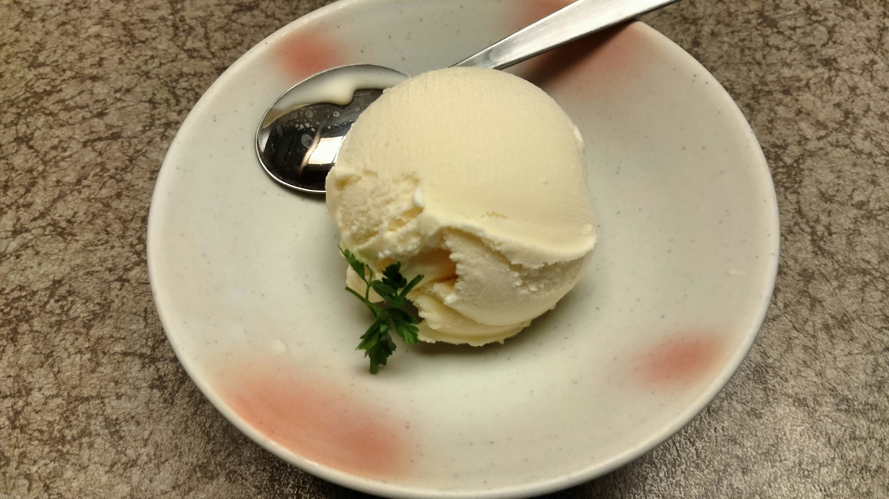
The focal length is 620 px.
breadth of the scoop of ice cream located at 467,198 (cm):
5.6
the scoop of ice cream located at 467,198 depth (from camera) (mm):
123
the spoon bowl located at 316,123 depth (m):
0.159
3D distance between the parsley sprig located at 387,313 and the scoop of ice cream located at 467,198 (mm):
29
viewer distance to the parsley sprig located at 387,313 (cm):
12.8
